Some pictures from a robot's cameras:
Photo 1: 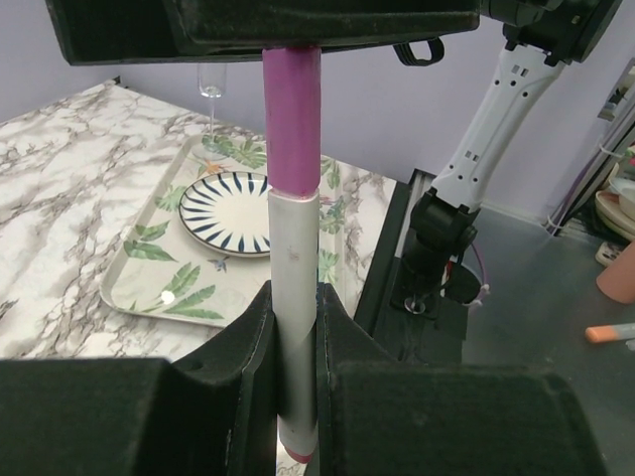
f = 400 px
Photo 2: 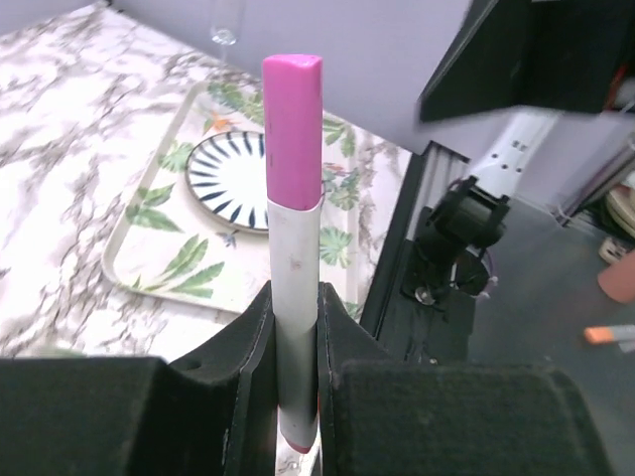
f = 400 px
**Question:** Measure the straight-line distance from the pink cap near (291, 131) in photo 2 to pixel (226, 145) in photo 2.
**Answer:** 562 mm.

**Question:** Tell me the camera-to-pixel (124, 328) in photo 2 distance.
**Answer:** 413 mm.

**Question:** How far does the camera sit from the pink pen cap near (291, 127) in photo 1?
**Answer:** 83 mm.

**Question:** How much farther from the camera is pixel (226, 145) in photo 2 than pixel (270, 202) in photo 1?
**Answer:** 515 mm.

